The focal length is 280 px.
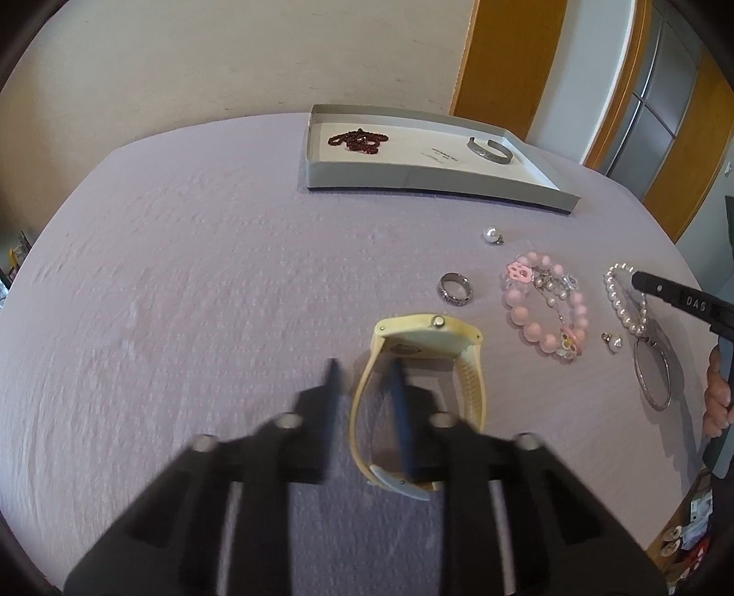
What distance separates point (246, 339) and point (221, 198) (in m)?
0.140

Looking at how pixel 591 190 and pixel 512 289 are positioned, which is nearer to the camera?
pixel 512 289

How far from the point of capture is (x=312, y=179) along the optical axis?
8.15 inches

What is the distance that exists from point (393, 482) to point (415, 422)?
0.101ft

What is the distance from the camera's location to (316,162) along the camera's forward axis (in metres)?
0.194

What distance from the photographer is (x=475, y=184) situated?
224mm

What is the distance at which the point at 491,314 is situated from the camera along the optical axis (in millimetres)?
162

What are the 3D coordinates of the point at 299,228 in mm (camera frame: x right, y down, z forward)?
(-46, -50, 188)

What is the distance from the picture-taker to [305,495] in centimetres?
9.6

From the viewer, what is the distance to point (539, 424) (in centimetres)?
12.1

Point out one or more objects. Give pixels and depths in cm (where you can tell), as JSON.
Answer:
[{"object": "grey tray", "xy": [413, 176], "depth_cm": 21.5}, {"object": "pink bead bracelet", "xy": [543, 312]}, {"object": "silver cuff", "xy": [487, 154], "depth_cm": 30.4}, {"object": "pearl earring", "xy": [492, 235], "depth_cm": 19.7}, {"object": "yellow watch", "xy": [426, 334], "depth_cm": 11.0}, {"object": "silver ring", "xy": [453, 291]}]

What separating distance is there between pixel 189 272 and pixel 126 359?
7.0 cm

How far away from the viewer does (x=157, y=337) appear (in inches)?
5.06

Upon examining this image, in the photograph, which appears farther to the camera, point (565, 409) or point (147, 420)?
point (565, 409)

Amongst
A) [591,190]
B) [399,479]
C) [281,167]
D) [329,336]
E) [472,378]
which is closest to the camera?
[399,479]

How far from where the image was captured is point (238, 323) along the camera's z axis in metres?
0.141

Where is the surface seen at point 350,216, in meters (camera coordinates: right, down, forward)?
(-0.011, -0.061, 0.201)

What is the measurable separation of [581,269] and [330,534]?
10.72 inches
